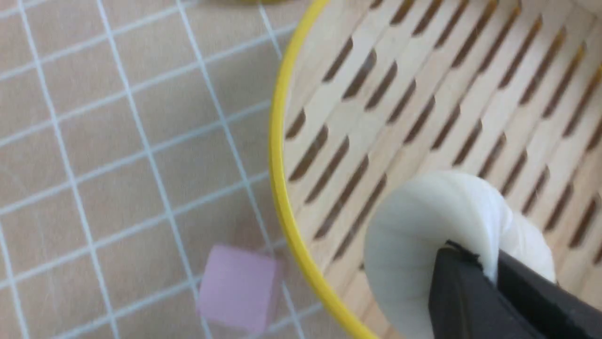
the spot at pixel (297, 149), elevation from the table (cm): 3.4
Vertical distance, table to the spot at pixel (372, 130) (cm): 2.8
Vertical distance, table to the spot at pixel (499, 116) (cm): 2.6
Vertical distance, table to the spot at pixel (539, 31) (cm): 2.8
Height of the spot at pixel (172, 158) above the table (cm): 0.0
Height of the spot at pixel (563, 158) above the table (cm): 2.7
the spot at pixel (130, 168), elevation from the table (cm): 0.0
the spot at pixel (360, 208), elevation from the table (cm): 3.1
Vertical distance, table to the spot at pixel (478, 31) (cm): 2.3
